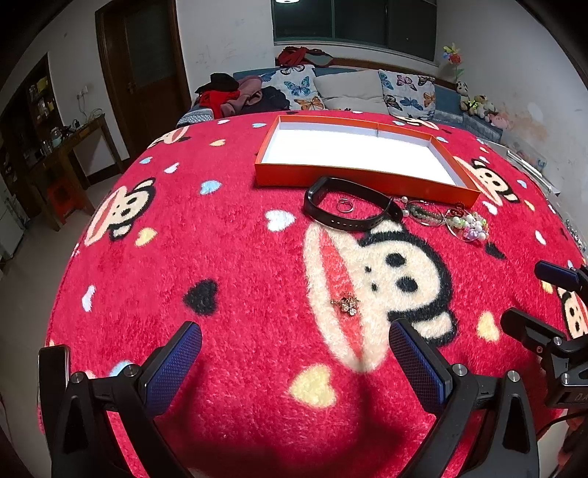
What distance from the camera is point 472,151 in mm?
372

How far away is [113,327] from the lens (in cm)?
15.2

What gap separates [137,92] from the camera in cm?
138.1

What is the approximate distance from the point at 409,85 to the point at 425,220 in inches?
79.24

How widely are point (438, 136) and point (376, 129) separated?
20.3cm

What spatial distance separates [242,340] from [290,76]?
185.9 centimetres

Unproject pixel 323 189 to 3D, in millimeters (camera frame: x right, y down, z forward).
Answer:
(31, -72, 236)

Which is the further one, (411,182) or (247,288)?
(411,182)

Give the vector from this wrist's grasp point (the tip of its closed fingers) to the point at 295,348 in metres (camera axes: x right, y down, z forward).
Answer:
(0.001, 0.029, 0.016)

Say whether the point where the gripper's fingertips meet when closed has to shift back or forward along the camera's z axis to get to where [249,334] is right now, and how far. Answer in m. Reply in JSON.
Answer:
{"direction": "forward", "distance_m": 0.023}

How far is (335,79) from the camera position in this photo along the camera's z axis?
1.365 meters

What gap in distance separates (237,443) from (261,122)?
1.726 feet

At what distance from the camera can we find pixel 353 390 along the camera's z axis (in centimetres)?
12.6

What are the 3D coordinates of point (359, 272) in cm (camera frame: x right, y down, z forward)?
(5.4, 1.4, 18.4)

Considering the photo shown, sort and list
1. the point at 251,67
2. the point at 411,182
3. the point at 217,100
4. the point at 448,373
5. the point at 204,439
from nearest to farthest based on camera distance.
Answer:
the point at 448,373 < the point at 204,439 < the point at 411,182 < the point at 217,100 < the point at 251,67

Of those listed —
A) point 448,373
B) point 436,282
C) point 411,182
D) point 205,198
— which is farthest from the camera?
point 205,198

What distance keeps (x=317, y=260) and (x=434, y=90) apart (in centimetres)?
231.3

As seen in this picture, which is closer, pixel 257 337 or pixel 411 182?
pixel 257 337

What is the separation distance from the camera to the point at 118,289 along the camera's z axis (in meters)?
0.178

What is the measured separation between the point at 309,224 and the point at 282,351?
0.124 meters

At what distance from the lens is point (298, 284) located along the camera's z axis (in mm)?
179

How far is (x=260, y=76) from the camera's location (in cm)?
132.9

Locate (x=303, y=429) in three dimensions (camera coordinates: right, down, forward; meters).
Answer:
(0.005, 0.109, 0.111)

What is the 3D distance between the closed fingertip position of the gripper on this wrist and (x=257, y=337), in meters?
0.042

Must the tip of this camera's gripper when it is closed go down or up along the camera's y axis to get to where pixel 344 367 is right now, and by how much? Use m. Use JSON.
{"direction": "down", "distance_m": 0.040}

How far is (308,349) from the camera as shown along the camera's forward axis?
0.479ft
